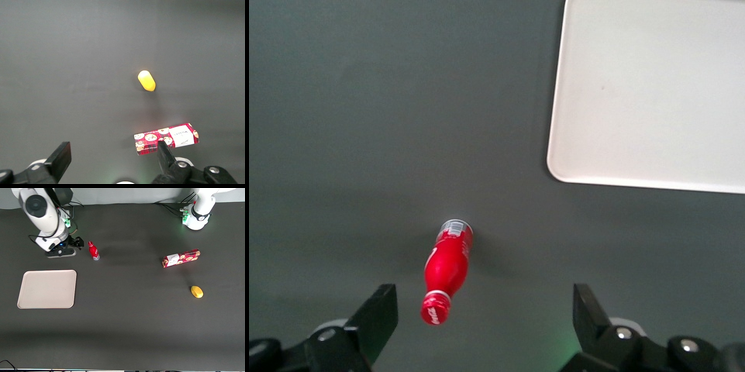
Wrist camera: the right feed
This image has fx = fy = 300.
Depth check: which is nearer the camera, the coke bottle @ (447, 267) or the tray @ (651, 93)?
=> The coke bottle is in front.
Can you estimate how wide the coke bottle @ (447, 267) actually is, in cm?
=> 5.1cm wide.
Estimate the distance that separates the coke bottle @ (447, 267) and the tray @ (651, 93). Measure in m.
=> About 0.361m, straight-line.
